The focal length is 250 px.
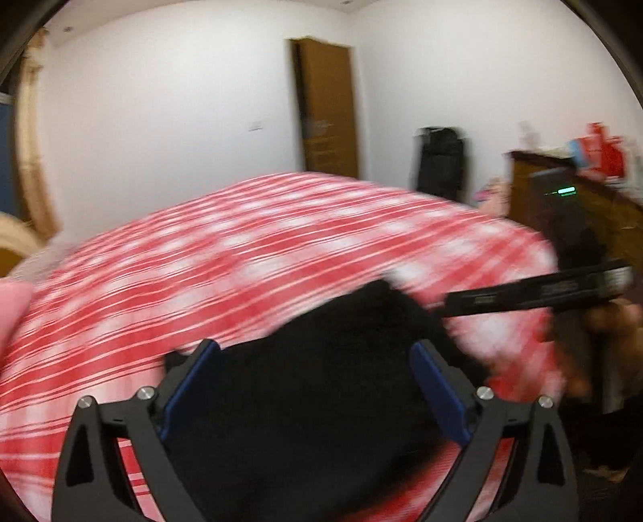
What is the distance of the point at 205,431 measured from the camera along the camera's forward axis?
7.14 inches

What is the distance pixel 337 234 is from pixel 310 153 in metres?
2.060

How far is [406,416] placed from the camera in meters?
0.184

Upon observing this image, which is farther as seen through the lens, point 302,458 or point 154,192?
point 154,192

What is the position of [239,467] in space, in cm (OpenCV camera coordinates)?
(-6.5, 16.7, 15.7)

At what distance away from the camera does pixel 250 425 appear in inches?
7.50

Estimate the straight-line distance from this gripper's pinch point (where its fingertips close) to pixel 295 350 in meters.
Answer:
0.138

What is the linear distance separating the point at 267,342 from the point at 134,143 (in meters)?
2.250

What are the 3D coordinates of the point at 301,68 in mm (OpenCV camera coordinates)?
(-134, -2146, 1893)

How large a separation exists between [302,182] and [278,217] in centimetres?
49.5

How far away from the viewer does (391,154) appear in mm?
2470

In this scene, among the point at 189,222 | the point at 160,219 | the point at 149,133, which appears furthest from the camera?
the point at 149,133

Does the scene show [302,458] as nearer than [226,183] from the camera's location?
Yes

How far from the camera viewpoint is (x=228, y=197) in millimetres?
1055

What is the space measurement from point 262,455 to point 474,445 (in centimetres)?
18.6

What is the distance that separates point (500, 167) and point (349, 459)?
7.253ft

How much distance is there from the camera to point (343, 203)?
75.5 centimetres

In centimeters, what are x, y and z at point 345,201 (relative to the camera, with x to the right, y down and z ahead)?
(10.2, -23.6, 77.2)

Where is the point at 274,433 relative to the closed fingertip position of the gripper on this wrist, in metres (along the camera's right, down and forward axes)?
(-0.035, 0.108, 0.054)

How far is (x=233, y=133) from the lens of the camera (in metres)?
1.951

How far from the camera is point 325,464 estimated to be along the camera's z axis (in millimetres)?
160

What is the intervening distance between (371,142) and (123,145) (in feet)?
8.807

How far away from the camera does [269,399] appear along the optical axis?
0.212 metres

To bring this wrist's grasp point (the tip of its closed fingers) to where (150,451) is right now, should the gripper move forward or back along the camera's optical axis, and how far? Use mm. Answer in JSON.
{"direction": "back", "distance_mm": 88}

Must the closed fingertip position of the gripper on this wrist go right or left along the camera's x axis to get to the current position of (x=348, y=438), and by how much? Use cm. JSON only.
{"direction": "right", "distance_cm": 3.0}

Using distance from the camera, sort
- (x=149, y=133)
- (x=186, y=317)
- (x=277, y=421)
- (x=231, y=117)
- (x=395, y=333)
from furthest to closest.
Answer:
(x=231, y=117) > (x=149, y=133) > (x=186, y=317) > (x=395, y=333) > (x=277, y=421)

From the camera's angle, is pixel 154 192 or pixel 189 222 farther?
pixel 154 192
